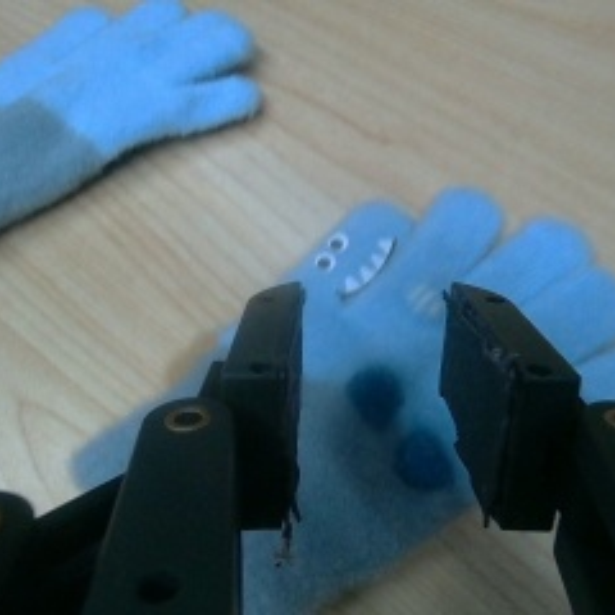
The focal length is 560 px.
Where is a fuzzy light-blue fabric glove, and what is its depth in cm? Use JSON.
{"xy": [383, 493], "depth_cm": 12.8}
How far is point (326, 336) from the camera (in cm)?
14.7
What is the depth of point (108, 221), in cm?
17.0
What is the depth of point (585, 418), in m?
0.069
